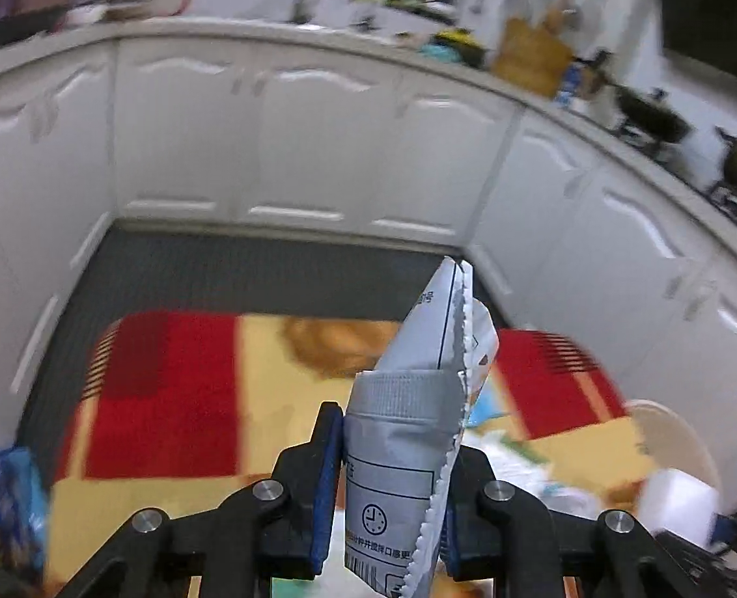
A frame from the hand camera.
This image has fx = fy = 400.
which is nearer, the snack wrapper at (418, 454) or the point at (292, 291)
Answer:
The snack wrapper at (418, 454).
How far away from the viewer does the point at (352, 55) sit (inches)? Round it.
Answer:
42 inches.
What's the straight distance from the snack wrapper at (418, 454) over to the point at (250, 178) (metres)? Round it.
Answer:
1.34 metres.
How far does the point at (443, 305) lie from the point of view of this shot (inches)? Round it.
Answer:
4 inches.
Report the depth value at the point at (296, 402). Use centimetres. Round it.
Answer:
33 centimetres.
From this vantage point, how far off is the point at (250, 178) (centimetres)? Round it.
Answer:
128 centimetres.
